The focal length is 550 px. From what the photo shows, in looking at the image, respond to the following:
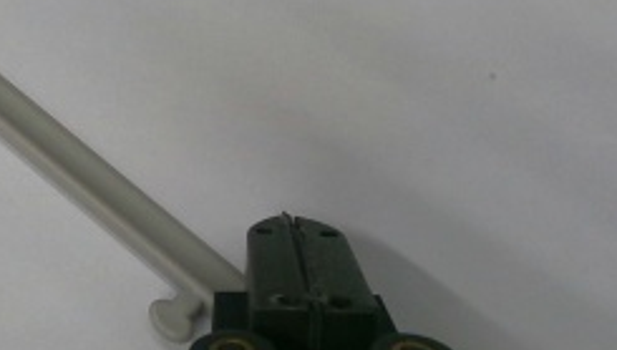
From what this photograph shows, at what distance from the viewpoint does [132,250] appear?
0.380ft

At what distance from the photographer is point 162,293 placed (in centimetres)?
11.0

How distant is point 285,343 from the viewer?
77 millimetres

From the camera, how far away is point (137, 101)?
12.7 cm

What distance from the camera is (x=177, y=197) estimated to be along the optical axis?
0.121 metres

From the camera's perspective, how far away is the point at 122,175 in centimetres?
12.1

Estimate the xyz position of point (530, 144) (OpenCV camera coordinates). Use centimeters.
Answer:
(4.9, -0.6, 13.1)

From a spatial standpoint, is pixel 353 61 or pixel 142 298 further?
pixel 353 61

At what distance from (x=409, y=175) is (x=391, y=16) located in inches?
1.57

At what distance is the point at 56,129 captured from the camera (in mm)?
123

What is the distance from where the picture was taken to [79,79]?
127 mm

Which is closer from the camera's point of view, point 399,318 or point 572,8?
point 399,318

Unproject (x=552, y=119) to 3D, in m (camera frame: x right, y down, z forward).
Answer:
(0.054, -0.012, 0.133)

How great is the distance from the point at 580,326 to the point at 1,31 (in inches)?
5.84

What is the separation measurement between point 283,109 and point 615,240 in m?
0.077

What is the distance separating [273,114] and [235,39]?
0.85 inches

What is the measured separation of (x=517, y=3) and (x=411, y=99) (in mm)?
36

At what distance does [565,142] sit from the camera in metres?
0.131

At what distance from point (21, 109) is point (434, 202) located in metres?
0.098

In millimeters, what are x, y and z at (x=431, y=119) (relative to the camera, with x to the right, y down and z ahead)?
(27, -12, 131)
